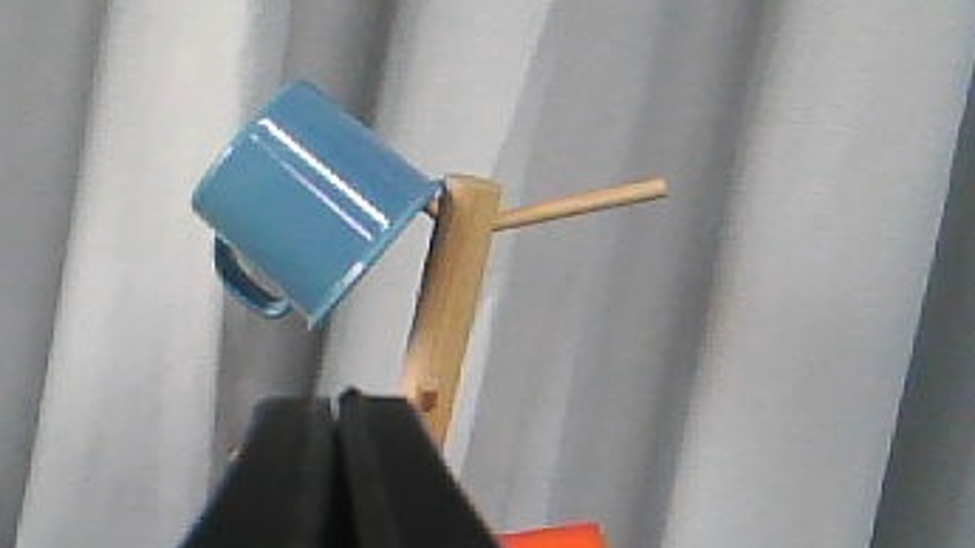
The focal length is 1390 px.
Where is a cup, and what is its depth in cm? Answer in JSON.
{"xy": [303, 196], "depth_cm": 48.9}
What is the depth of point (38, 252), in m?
0.702
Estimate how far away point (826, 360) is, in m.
0.631
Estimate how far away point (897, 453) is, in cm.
66.1
